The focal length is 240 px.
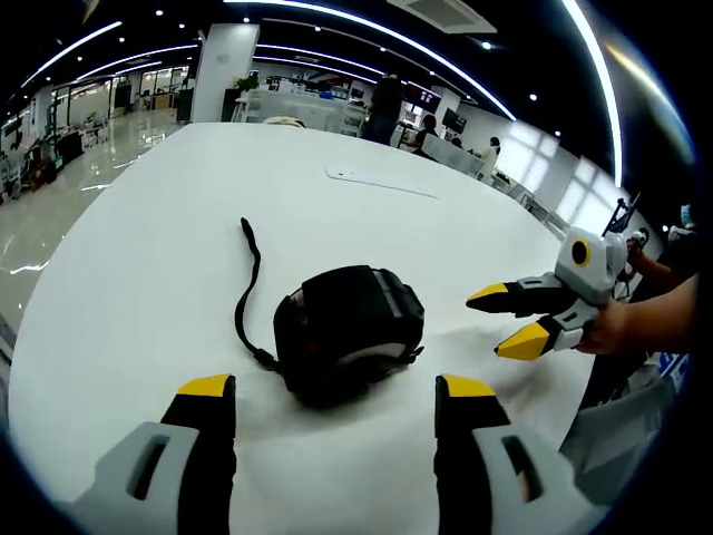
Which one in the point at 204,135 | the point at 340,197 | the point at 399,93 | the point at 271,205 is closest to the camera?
the point at 271,205

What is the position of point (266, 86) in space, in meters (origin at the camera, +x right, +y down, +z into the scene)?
(-1.732, -4.014, 3.702)

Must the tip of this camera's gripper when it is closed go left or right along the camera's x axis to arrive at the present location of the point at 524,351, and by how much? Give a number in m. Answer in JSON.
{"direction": "right", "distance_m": 0.145}

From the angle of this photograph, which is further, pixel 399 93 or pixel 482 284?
pixel 399 93

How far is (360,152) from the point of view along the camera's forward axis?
0.717 m

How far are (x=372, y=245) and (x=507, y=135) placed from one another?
22.421 ft

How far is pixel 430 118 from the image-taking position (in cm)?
267.5

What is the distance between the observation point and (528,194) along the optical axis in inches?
157.39

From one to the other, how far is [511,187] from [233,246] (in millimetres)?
6050

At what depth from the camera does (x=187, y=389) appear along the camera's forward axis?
0.253 feet

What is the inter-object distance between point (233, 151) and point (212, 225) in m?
0.328

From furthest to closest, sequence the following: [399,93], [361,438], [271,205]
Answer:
1. [399,93]
2. [271,205]
3. [361,438]

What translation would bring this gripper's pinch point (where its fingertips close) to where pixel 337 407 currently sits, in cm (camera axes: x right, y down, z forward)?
(-1.0, 3.4, 2.5)

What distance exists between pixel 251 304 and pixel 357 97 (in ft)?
21.171

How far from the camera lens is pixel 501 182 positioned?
4.212 meters

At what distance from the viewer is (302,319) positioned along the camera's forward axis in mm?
112

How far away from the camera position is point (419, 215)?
42.7cm

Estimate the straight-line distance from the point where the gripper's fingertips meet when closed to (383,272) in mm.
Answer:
62

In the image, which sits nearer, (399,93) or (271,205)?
(271,205)

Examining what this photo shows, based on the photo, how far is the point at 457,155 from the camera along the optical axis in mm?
1776

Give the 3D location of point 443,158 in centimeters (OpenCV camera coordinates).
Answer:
(84.6, -98.2, 175.5)

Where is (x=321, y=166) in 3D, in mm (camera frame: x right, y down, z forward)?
(-56, -233, 484)

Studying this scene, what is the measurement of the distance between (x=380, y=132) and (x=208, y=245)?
9.846 feet

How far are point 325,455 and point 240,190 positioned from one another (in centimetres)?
34.6

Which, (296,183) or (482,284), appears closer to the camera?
(482,284)

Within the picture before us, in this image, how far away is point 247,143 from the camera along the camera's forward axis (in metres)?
0.518

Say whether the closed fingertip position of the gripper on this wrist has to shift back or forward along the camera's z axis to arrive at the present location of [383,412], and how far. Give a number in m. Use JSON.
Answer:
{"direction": "forward", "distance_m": 0.030}
